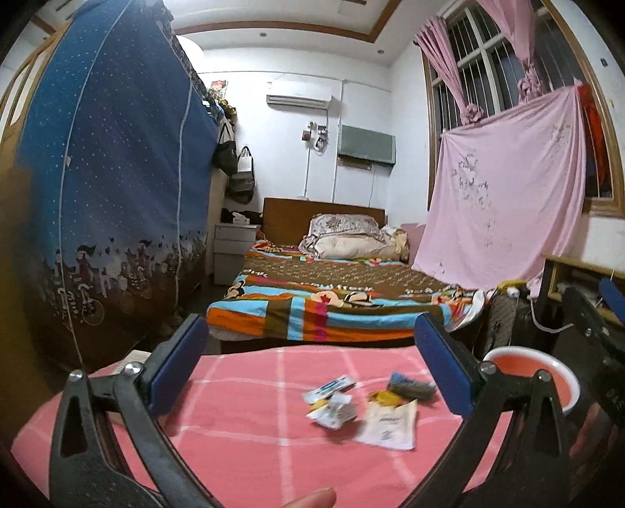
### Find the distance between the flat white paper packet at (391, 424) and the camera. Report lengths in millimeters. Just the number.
198

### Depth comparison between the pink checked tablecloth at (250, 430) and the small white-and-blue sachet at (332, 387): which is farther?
small white-and-blue sachet

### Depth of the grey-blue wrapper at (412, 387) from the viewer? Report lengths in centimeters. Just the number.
23.7

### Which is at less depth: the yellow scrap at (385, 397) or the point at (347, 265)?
yellow scrap at (385, 397)

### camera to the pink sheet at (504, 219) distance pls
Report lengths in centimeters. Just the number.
109.1

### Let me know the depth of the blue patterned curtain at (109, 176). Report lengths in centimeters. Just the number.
57.3

